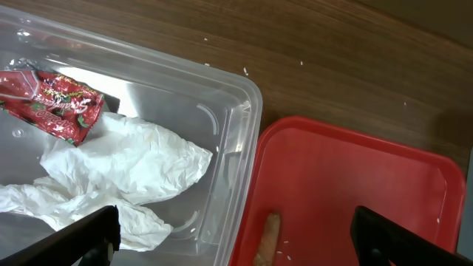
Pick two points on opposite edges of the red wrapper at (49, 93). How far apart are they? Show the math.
Real size ≈ 5.4 cm
Edges: (34, 124), (59, 74)
Size in the image = √((59 − 34)² + (124 − 74)²) = 56 px
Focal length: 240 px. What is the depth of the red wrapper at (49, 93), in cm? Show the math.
Depth = focal length × real size ÷ size in the image = 240 × 5.4 ÷ 56 = 23.1 cm
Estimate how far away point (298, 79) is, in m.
0.30
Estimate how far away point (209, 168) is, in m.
0.27
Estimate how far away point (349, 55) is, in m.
0.31
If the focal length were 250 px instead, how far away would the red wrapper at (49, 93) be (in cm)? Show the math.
Depth = focal length × real size ÷ size in the image = 250 × 5.4 ÷ 56 = 24.1 cm
